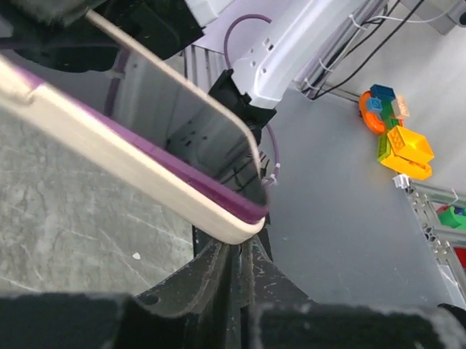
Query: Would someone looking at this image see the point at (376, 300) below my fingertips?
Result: yes
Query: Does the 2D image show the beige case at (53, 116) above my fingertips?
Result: yes
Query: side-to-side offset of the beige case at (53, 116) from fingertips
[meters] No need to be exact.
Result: left: 0.04 m
